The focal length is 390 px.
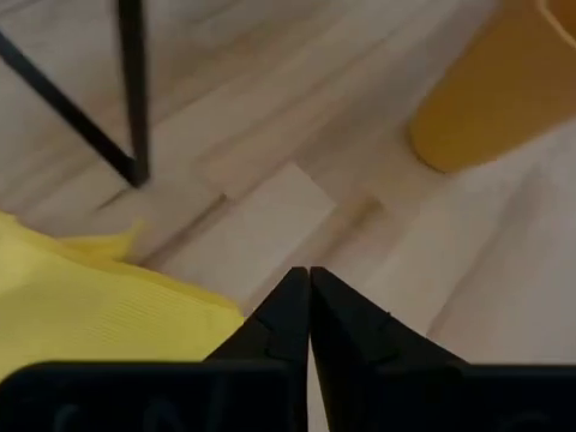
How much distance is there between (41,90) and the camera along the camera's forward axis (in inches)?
8.83

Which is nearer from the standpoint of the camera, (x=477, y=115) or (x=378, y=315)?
(x=378, y=315)

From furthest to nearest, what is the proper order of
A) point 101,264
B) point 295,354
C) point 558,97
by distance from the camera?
point 558,97
point 101,264
point 295,354

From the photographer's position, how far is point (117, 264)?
0.593 feet

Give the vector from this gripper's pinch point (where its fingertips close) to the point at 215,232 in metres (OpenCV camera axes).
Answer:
(-0.049, -0.011, 0.115)

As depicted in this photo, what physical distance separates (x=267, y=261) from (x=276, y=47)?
6.51 inches

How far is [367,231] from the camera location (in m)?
0.256

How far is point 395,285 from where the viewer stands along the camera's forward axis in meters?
0.247

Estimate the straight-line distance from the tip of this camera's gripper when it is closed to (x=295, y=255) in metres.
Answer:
0.125

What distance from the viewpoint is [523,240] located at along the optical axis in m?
0.293

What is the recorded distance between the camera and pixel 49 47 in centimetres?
23.6

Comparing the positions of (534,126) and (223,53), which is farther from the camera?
(223,53)

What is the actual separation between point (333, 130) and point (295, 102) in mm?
33

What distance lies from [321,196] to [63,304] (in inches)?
6.23

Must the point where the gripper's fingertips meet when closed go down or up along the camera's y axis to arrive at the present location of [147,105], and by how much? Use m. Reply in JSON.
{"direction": "up", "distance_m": 0.065}

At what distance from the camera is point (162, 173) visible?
0.749 feet

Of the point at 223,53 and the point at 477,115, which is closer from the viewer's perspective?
the point at 477,115

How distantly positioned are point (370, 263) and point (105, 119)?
185mm

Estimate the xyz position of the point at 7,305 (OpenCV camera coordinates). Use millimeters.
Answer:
(-114, 36, 152)

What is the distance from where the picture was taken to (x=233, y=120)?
256mm

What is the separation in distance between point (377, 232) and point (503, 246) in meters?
0.102

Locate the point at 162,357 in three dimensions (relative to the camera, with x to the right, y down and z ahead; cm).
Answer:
(-5.7, 6.5, 17.5)

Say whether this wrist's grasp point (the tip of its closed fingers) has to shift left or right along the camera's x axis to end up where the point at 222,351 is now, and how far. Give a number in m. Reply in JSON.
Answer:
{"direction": "left", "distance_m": 0.017}

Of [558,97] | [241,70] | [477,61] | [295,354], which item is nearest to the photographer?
[295,354]

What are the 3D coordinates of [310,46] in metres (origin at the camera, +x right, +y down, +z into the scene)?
(0.017, -0.131, 0.301)

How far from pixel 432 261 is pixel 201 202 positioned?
0.157 meters

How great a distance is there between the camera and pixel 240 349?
6.1 centimetres
